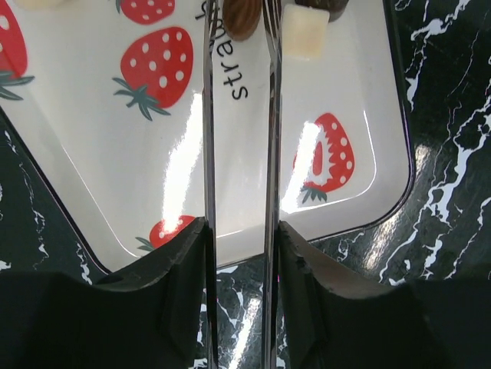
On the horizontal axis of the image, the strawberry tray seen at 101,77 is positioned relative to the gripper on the left.
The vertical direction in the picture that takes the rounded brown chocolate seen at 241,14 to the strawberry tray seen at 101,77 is down.
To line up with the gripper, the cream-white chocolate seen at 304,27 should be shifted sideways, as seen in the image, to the left.
